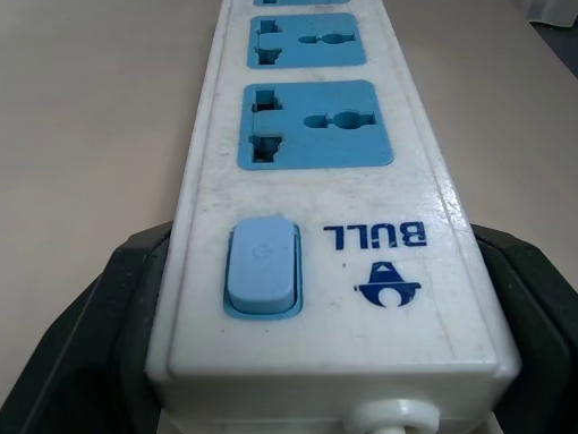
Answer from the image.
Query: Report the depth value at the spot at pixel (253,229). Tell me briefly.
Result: 76 millimeters, roughly.
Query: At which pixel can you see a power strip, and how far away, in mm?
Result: (321,172), 90 millimeters
